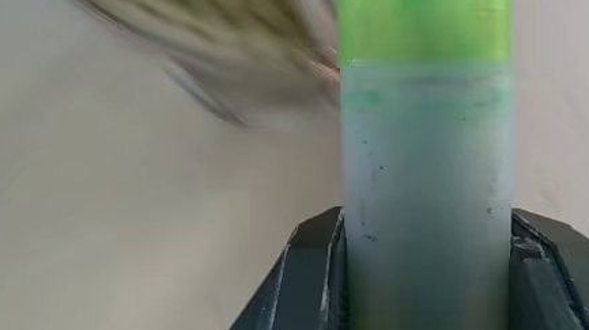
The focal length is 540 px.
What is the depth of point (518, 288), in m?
0.07
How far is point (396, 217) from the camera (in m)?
0.07
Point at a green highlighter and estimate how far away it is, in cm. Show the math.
Pixel: (422, 55)
Opposite edges: (344, 176), (510, 176)
Size in pixels = 510 - 344 = 166 px
Physical size: about 2.4 cm
Distance = focal length * physical size / size in pixels = 540 * 2.4 / 166 = 7.8 cm
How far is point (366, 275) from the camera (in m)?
0.08
